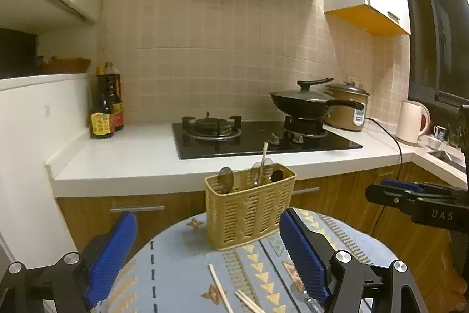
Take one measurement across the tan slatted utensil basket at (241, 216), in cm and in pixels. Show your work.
Real span ≈ 15.4 cm
Edge pixels: (244, 169), (257, 239)
Apparent span = sqrt((257 - 244)^2 + (239 - 169)^2) = 71 px
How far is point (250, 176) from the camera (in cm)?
46.3
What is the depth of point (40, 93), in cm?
39.2
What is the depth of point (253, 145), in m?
0.70
